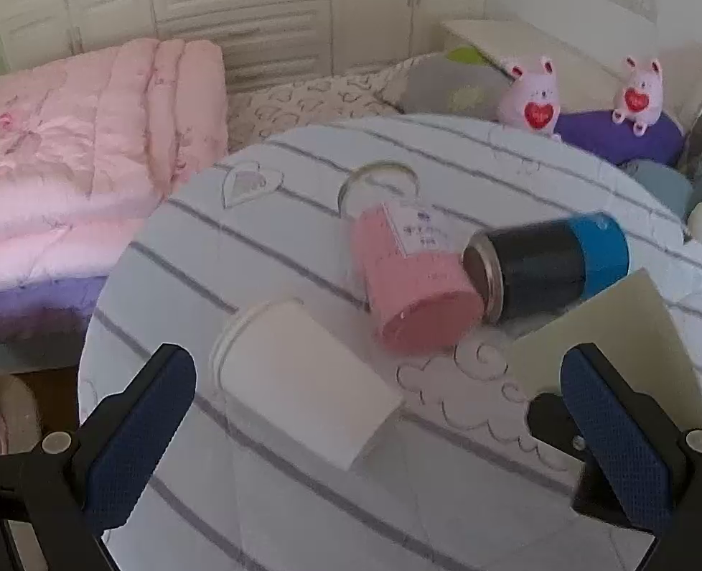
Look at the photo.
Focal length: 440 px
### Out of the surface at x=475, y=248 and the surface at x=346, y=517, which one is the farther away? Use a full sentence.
Of the surface at x=475, y=248 and the surface at x=346, y=517, the one with the larger depth is the surface at x=475, y=248.

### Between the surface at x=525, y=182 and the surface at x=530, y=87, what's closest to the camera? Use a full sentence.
Between the surface at x=525, y=182 and the surface at x=530, y=87, the lens is nearest to the surface at x=525, y=182.

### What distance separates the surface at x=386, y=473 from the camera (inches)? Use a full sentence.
The camera sees the surface at x=386, y=473 at a depth of 9.1 inches.

